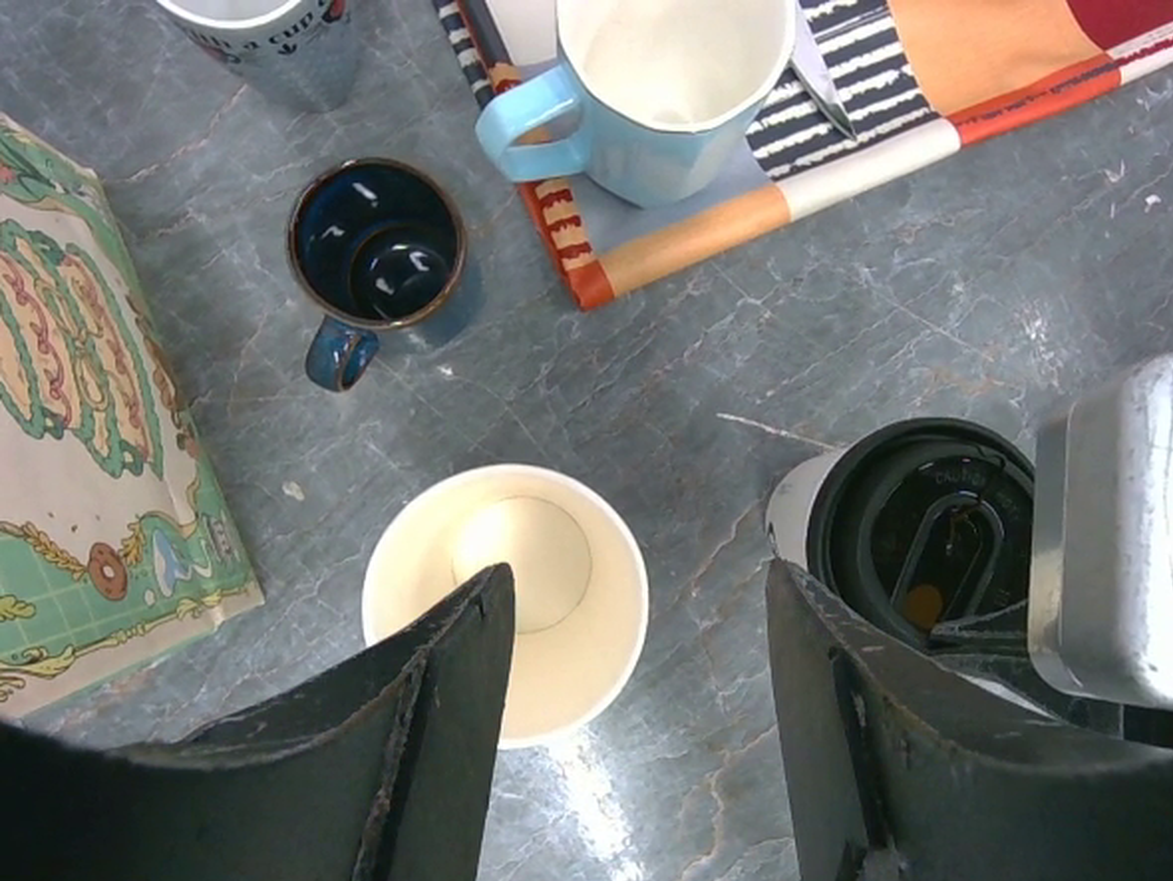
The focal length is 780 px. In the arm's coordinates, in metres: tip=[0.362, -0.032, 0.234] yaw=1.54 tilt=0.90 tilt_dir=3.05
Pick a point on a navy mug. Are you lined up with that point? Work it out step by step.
Navy mug: pixel (378, 229)
Going straight down, the gripper lands at: (618, 545)
Offset right in the picture ~ -0.099 m
Offset up in the picture ~ 0.131 m
Picture right, in the arm's axes = (cos(yaw), sin(yaw)) = (cos(1.54), sin(1.54)) = (0.031, 1.000)
Picture up, in the arm's axes = (-sin(yaw), cos(yaw)) = (-1.000, 0.031)
Move = offset right * picture right + offset up * picture up = -0.099 * (0.031, 1.000) + 0.131 * (-1.000, 0.031) = (-0.134, -0.095) m
Goal = tip + move = (0.362, -0.032) + (-0.134, -0.095) = (0.228, -0.127) m
Length of the move = sqrt((-0.134)**2 + (-0.095)**2) = 0.164 m
Lined up (within 0.02 m)? 0.164 >= 0.02, so no
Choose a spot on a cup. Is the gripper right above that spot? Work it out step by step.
Cup: pixel (665, 80)
Going straight down, the gripper lands at: (618, 545)
Offset right in the picture ~ 0.026 m
Offset up in the picture ~ 0.206 m
Picture right, in the arm's axes = (cos(yaw), sin(yaw)) = (cos(1.54), sin(1.54)) = (0.031, 1.000)
Picture up, in the arm's axes = (-sin(yaw), cos(yaw)) = (-1.000, 0.031)
Move = offset right * picture right + offset up * picture up = 0.026 * (0.031, 1.000) + 0.206 * (-1.000, 0.031) = (-0.205, 0.032) m
Goal = tip + move = (0.362, -0.032) + (-0.205, 0.032) = (0.157, 0.000) m
Length of the move = sqrt((-0.205)**2 + 0.032**2) = 0.207 m
Lined up (within 0.02 m)? 0.207 >= 0.02, so no
